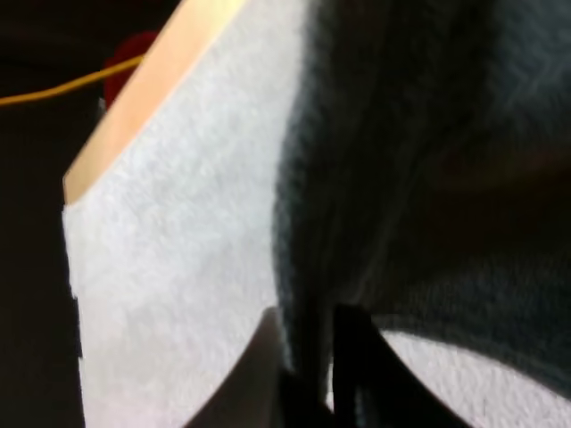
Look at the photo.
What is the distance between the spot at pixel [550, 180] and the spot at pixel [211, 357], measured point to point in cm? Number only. 27.2
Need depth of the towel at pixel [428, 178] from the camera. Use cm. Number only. 23.2
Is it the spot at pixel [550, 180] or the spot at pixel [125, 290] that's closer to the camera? spot at pixel [550, 180]
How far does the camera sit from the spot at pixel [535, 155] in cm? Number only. 19.8
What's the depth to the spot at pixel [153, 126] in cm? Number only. 47.0
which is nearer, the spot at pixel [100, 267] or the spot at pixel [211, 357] spot at pixel [211, 357]
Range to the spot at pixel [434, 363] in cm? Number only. 23.8
